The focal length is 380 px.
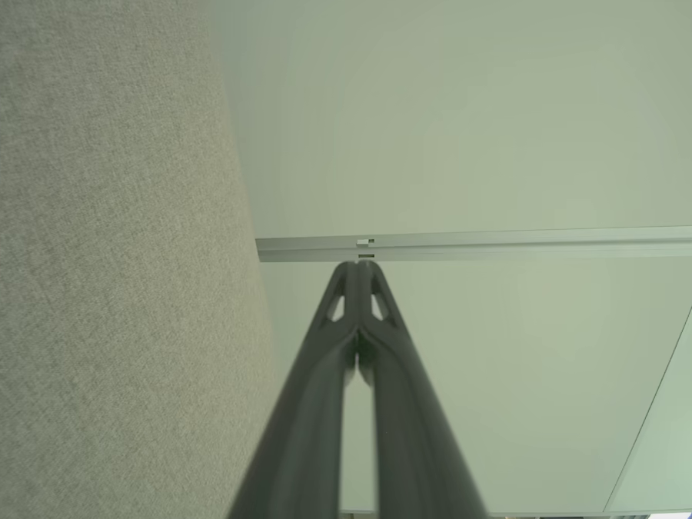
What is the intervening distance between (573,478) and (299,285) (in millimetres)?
1035

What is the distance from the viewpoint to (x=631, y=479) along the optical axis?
1126mm

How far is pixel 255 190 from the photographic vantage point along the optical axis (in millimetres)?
757

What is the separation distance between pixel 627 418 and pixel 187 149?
4.089 feet

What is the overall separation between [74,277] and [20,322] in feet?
0.107

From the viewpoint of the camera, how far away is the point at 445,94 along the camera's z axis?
654mm

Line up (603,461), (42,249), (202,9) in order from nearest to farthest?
(42,249) → (202,9) → (603,461)

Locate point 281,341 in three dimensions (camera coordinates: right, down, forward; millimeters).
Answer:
(-161, 207, 950)

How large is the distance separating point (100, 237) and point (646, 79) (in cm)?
82.2

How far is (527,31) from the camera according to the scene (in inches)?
23.51

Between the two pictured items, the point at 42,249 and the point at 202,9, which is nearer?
the point at 42,249

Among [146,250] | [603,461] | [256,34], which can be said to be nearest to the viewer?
[146,250]

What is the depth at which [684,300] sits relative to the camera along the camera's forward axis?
82.3 centimetres

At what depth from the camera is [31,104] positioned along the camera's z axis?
6.19 inches

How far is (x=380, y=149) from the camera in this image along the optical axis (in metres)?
0.708

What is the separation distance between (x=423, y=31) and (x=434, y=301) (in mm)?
550

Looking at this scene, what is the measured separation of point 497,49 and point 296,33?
0.341m

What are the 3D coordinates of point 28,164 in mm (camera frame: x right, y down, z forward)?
(-136, -41, 155)

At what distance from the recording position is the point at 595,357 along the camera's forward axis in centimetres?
91.0

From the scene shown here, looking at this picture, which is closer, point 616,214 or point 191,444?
point 191,444

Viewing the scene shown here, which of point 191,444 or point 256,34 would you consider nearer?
point 191,444

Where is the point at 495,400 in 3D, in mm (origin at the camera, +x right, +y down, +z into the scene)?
(403, 377, 1004)

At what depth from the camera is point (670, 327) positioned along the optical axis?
2.814 feet
